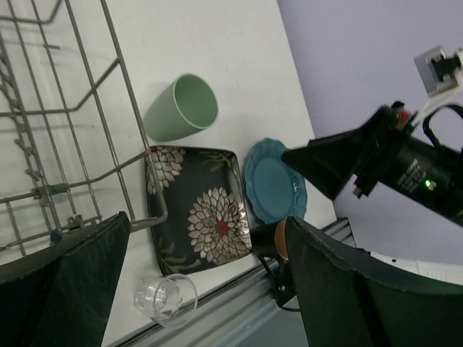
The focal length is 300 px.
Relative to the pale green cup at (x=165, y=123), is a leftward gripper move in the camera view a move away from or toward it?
toward
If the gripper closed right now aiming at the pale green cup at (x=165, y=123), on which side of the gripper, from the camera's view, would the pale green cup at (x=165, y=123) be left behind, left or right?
left
